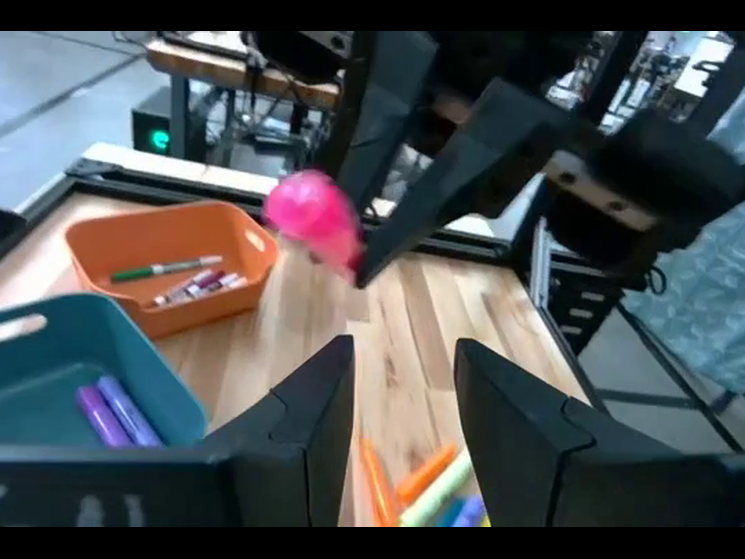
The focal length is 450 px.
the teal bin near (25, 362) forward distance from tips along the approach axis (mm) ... 243
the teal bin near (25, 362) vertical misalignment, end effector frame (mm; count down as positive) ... +143
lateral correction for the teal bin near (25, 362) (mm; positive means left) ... +315
